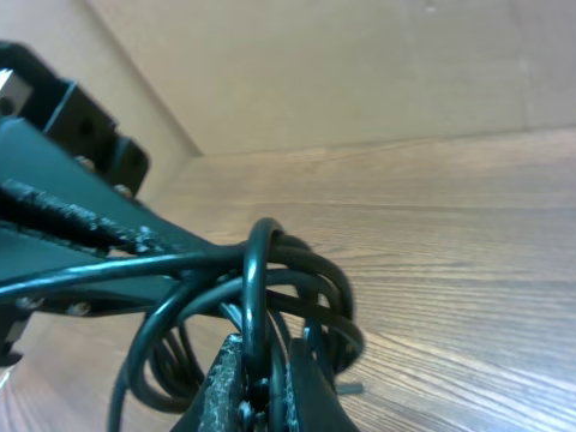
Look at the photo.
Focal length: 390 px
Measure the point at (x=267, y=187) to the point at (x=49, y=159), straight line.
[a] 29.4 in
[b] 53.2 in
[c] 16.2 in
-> [a] 29.4 in
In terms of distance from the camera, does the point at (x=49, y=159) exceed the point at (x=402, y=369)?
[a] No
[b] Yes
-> [a] No
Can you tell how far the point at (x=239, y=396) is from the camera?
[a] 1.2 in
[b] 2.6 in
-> [b] 2.6 in
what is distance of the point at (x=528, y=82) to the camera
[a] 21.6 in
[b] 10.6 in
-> [a] 21.6 in
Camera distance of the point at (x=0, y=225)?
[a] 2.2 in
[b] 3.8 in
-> [b] 3.8 in
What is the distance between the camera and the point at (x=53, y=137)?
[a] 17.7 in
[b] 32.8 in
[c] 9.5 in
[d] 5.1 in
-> [d] 5.1 in
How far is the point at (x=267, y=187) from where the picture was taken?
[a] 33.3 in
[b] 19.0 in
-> [a] 33.3 in
